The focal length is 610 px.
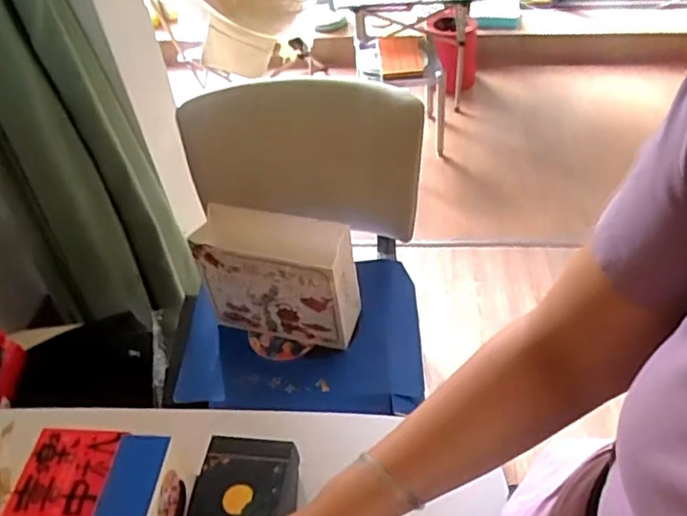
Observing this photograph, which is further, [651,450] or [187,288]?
[187,288]

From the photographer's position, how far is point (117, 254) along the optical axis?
1.594 metres

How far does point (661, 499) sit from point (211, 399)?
86.8cm

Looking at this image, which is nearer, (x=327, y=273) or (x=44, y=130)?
(x=327, y=273)

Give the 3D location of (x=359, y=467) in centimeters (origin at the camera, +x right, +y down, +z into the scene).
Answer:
(1.3, 15.9, 46.3)

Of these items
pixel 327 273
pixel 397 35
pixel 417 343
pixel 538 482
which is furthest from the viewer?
pixel 397 35

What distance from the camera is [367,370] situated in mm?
1071

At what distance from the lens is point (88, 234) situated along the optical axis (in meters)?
1.521

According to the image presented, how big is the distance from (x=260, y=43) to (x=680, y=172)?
6.958ft

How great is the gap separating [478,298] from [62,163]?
3.636 feet

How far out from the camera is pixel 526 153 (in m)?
2.026

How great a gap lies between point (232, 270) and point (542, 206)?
129.9cm

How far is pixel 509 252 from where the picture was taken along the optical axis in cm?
176.0

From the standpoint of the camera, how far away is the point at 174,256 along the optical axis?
1661 millimetres

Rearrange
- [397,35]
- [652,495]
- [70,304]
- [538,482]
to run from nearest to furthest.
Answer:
1. [652,495]
2. [538,482]
3. [70,304]
4. [397,35]

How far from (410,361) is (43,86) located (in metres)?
0.899

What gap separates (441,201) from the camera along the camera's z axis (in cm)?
198.3

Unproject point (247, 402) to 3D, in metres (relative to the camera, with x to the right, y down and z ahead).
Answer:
(-0.160, 0.241, 1.037)

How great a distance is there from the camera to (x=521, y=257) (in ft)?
5.759

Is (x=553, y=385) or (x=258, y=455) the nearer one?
(x=553, y=385)

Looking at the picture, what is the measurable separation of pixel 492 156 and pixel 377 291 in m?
1.064

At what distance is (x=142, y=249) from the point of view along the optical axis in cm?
162.3

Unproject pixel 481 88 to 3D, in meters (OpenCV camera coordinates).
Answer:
(0.490, -0.601, 2.143)
